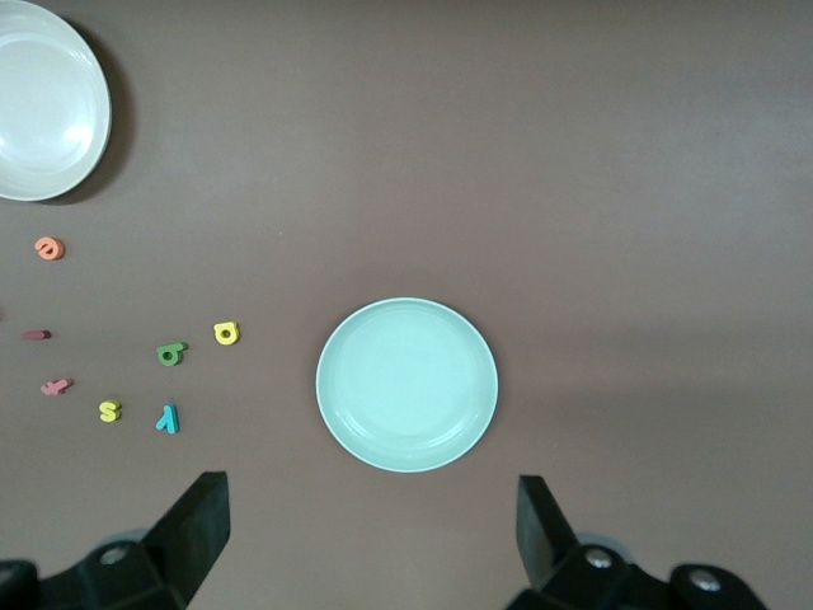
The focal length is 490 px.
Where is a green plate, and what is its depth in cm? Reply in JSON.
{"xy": [408, 384], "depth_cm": 55.6}
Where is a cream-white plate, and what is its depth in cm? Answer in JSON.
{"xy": [46, 102], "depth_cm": 52.2}
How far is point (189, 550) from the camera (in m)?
0.123
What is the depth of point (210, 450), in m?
0.588
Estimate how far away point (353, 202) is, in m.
0.532
